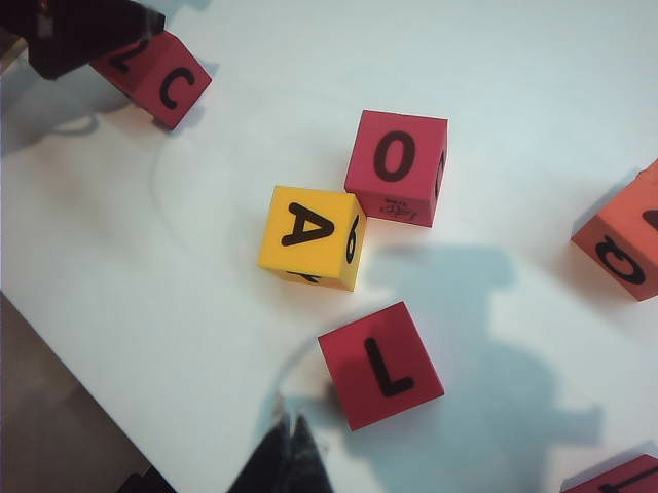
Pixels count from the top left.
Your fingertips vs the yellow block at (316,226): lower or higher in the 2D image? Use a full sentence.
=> In the 2D image, the fingertips appear lower than the yellow block at (316,226).
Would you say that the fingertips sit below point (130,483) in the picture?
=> Nope.
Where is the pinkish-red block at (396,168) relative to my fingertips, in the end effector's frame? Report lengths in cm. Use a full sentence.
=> In gripper coordinates, the offset from the fingertips to the pinkish-red block at (396,168) is 4.0 centimetres to the right, 2.0 centimetres down and 18.8 centimetres forward.
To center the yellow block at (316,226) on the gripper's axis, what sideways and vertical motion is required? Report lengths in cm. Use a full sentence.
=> To line the gripper up with the yellow block at (316,226) in its own frame, it should move 0.5 centimetres to the left and 4.9 centimetres down.
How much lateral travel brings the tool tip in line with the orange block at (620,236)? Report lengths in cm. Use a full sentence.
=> Measured left/right from the fingertips, the orange block at (620,236) sits 14.8 centimetres to the right.
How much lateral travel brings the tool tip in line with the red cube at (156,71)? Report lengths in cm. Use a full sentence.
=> Measured left/right from the fingertips, the red cube at (156,71) sits 12.1 centimetres to the left.
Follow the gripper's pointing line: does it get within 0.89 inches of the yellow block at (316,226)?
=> Nope.
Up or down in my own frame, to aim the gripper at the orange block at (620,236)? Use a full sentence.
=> In the gripper frame, pointing straight at the orange block at (620,236) requires the gripper to move down.
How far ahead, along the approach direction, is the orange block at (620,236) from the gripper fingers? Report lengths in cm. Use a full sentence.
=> In the gripper's forward direction, the gap from the tips to the orange block at (620,236) measures 14.2 centimetres.
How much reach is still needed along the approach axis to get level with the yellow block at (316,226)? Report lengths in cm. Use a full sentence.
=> The along-axis distance from the fingertips to the yellow block at (316,226) works out to 17.1 centimetres.
